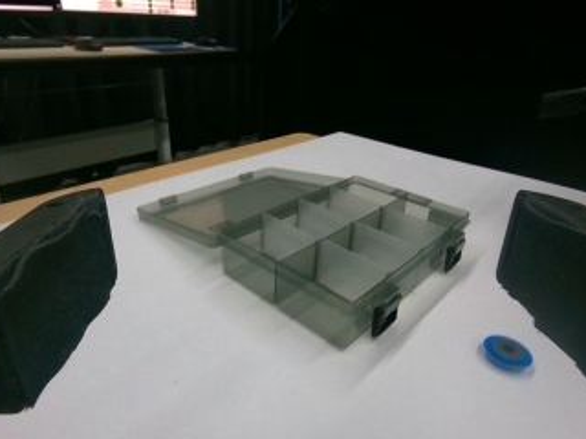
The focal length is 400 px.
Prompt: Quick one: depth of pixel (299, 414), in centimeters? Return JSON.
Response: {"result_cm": 22.0}

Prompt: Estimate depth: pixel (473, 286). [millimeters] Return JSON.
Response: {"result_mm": 343}

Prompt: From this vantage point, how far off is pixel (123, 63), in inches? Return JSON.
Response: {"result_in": 46.9}

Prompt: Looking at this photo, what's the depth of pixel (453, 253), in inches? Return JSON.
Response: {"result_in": 13.6}

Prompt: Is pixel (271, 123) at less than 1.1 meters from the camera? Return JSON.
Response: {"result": false}

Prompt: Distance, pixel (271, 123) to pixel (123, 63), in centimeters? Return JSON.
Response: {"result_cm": 66.0}

